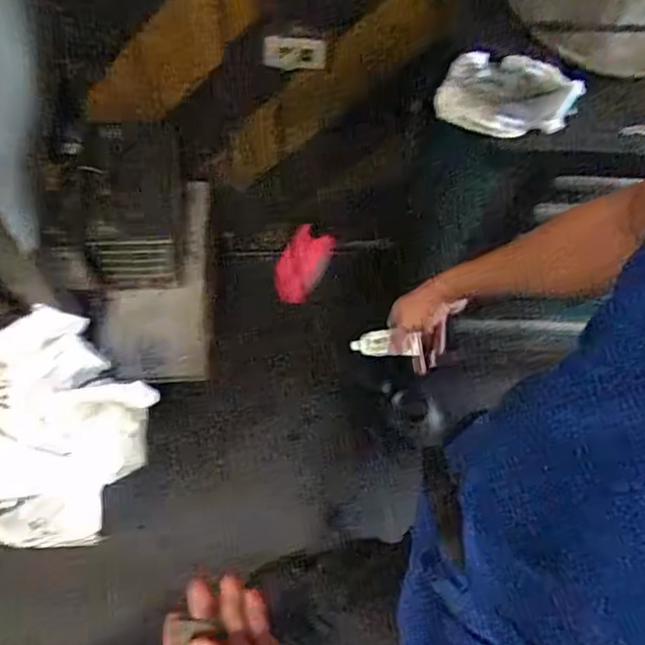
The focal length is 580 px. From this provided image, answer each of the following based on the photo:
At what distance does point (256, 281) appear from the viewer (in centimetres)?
171.0

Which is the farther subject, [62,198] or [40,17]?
[62,198]

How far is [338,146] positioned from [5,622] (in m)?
1.44

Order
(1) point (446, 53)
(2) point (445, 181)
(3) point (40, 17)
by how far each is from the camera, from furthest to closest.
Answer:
1. (2) point (445, 181)
2. (1) point (446, 53)
3. (3) point (40, 17)

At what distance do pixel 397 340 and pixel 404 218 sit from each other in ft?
3.34

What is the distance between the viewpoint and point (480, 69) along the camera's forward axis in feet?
2.74

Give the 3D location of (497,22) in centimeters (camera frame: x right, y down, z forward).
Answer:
(37.2, -63.9, 124.7)

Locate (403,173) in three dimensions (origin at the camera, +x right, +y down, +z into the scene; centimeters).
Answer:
(23.1, -42.7, 167.2)

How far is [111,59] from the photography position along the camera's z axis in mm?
1056

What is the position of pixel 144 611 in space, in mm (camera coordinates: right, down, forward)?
(-467, 759, 1505)

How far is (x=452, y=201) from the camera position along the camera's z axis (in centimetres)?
174.1

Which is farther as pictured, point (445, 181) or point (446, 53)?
point (445, 181)

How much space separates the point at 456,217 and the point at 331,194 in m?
0.39

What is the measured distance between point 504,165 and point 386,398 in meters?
0.71

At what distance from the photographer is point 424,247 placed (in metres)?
1.77

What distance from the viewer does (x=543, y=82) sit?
810mm

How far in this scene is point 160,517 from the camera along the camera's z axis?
1.59 metres

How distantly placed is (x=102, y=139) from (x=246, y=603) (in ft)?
3.39

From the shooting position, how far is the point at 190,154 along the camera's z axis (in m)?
1.33

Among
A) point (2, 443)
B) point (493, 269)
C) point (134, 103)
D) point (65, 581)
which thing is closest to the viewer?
point (493, 269)

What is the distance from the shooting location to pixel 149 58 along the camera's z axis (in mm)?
1088

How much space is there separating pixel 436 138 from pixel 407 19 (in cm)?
41.5
